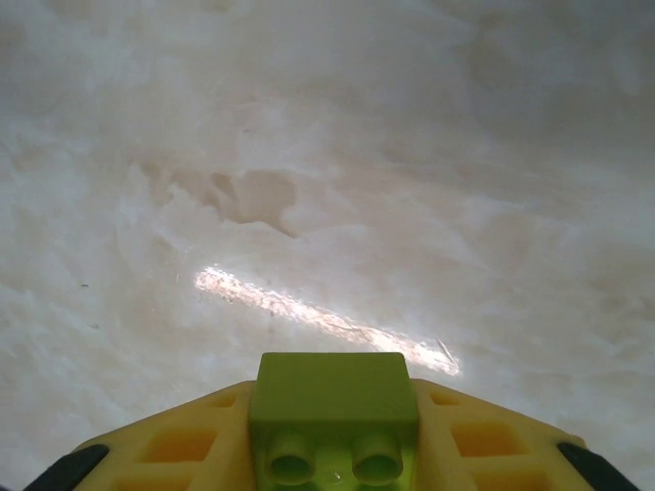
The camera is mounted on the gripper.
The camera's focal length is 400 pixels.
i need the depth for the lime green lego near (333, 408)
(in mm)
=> 76
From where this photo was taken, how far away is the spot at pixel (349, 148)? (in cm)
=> 16.3
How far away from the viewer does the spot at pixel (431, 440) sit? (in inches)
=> 2.6
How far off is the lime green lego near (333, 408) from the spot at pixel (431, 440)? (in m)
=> 0.020
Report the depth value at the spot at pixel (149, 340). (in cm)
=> 22.0
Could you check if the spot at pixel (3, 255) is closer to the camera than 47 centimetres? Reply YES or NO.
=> YES.
